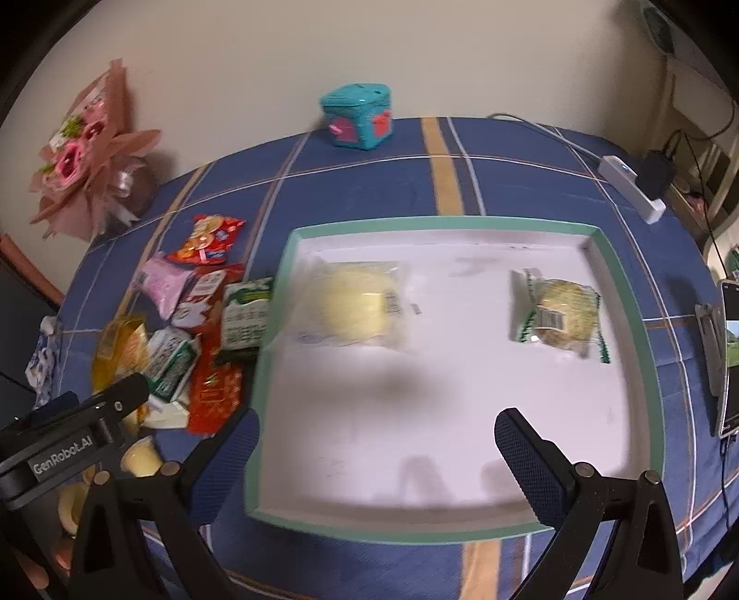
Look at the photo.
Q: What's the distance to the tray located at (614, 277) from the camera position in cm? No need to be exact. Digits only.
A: 18
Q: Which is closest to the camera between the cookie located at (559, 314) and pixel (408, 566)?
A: pixel (408, 566)
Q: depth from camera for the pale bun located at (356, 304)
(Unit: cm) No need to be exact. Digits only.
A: 18
